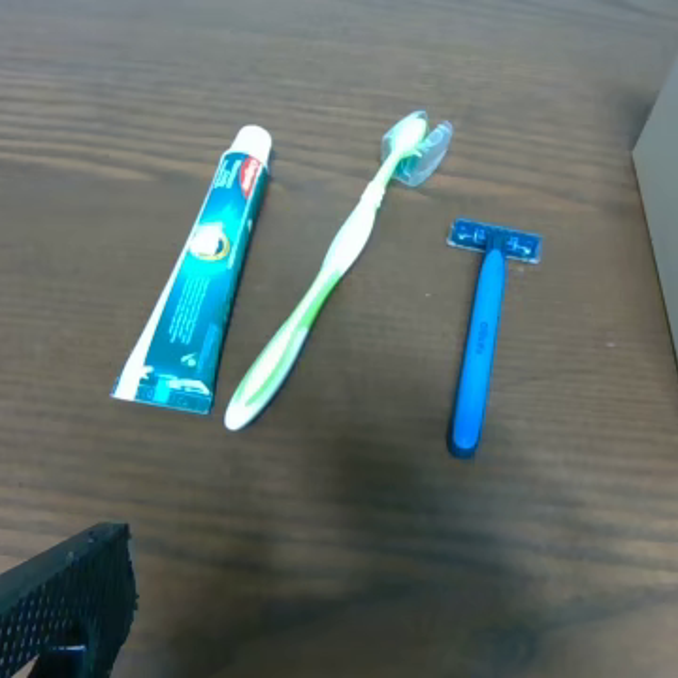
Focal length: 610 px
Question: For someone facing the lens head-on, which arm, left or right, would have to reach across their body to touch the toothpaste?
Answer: left

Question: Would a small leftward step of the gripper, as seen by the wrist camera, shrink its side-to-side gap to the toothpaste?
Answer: yes

